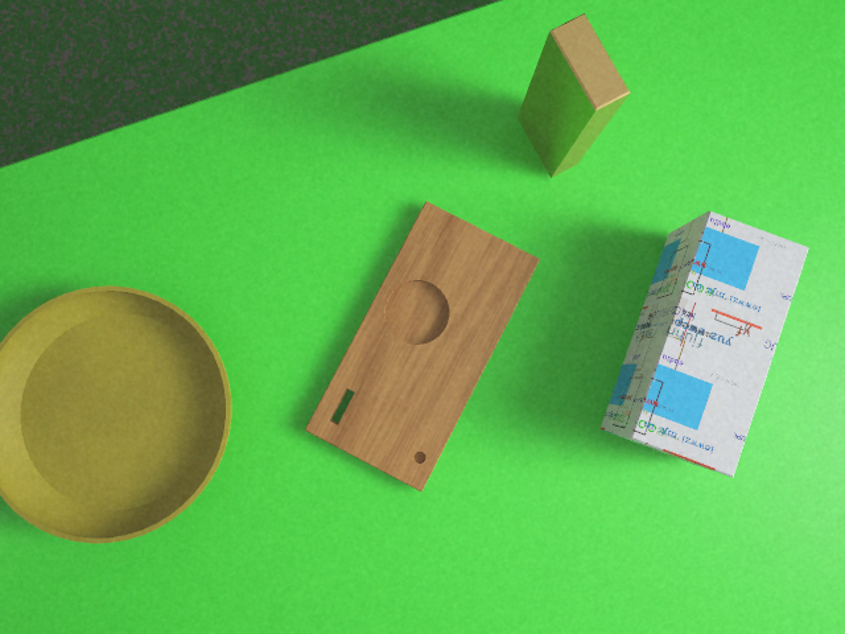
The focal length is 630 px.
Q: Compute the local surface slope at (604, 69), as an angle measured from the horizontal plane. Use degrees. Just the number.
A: 0
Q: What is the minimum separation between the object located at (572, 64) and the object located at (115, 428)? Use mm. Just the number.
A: 209
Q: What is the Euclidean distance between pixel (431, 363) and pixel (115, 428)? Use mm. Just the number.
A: 178
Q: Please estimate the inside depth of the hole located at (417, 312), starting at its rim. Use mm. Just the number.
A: 5
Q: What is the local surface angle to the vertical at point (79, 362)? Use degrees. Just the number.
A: 90
